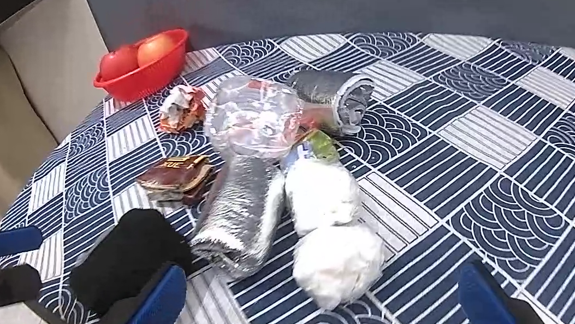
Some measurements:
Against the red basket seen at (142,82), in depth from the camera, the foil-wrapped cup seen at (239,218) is closer.
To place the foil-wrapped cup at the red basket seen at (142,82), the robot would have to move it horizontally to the left in the image.
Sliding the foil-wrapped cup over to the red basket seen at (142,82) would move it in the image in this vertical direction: up.
